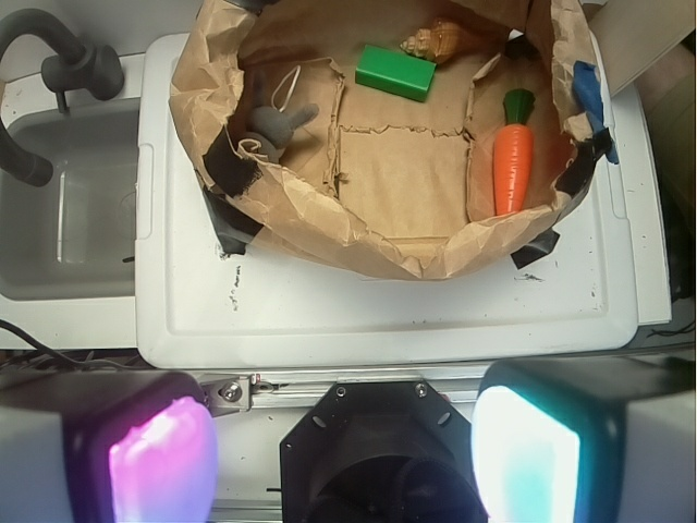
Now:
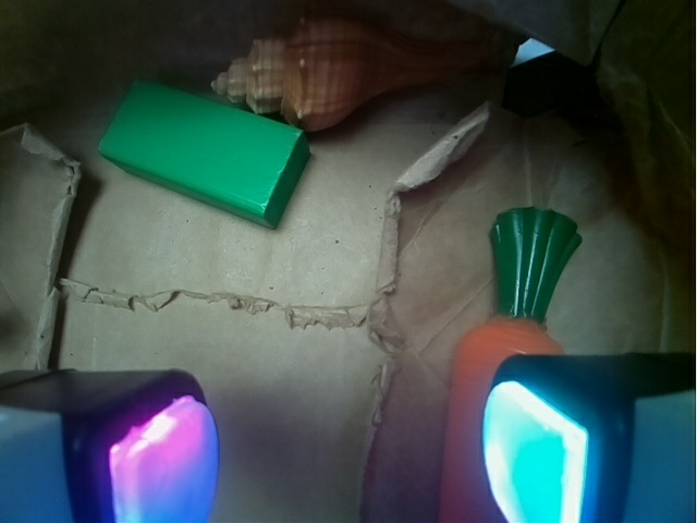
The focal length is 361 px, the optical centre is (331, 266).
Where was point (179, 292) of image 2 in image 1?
[388, 126]
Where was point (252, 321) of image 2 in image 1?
[418, 135]
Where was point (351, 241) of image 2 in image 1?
[452, 105]
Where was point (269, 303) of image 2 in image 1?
[425, 128]
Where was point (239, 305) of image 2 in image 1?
[413, 129]
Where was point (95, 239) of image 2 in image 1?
[348, 108]
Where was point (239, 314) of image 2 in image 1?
[413, 133]
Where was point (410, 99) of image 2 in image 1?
[469, 53]
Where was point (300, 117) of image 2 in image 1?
[436, 56]
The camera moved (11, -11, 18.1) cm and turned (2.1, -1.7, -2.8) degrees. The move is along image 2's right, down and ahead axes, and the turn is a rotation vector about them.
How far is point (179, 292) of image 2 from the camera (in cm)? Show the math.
In image 1: (388, 126)
Lens distortion: small
Corrected for the turn = (388, 126) rotated by (-2.1, 1.7, 2.8) degrees = (405, 143)
Shift in x = 405 - 179 = 226 px
Pixels from centre = 405 - 331 = 74 px
Depth = (focal length · move right - pixels from centre · move ahead) / shift = (361 · 11 - 74 · 18.1) / 226 = (3971 - 1339.4) / 226 = 2631.6 / 226 = 11.6 cm
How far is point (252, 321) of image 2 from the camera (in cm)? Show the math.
In image 1: (418, 135)
Lens distortion: small
Corrected for the turn = (418, 135) rotated by (-2.1, 1.7, 2.8) degrees = (434, 153)
Shift in x = 434 - 252 = 182 px
Pixels from centre = 434 - 331 = 103 px
Depth = (focal length · move right - pixels from centre · move ahead) / shift = (361 · 11 - 103 · 18.1) / 182 = (3971 - 1864.3) / 182 = 2106.7 / 182 = 11.6 cm
